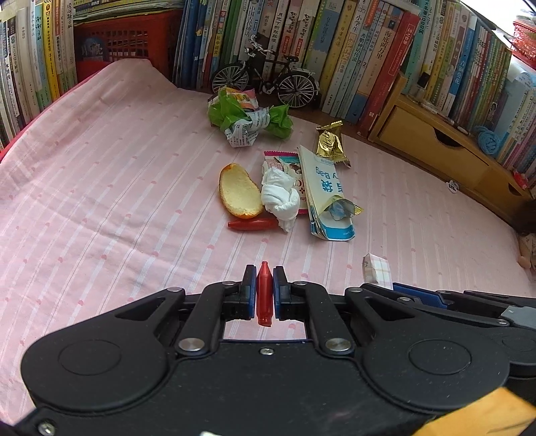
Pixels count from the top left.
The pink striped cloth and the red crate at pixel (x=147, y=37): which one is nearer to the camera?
The pink striped cloth
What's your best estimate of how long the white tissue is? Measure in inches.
2.0 inches
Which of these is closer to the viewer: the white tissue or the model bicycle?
The white tissue
